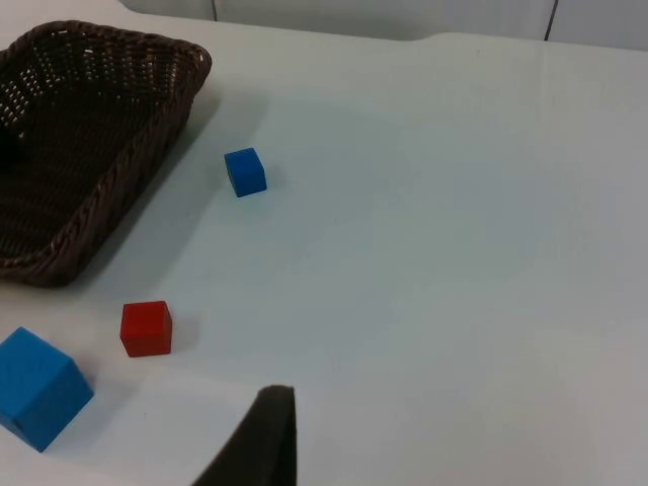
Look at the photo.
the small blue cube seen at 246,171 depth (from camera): 53.5 cm
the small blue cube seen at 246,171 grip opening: 3.1 cm
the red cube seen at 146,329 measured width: 3.5 cm
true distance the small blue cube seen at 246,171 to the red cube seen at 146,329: 17.3 cm
